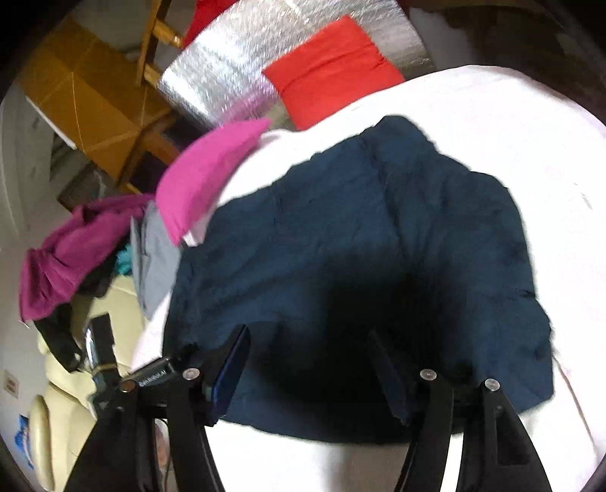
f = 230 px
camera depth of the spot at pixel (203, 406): 6.3 cm
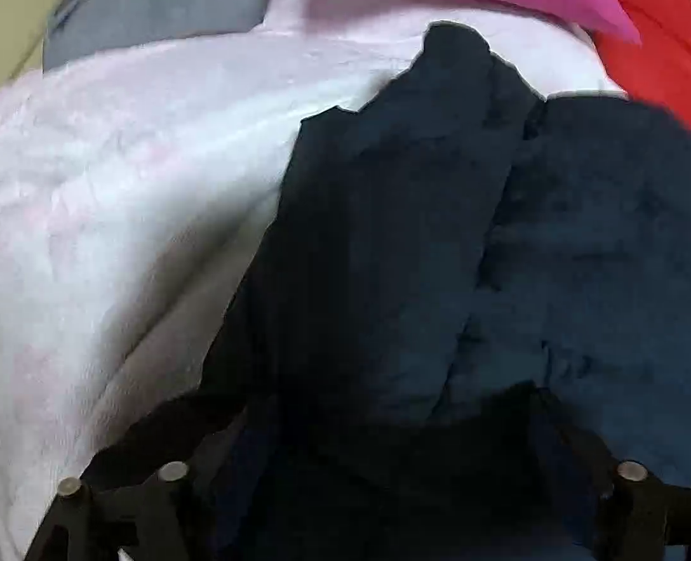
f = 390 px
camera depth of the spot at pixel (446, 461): 10.0 cm
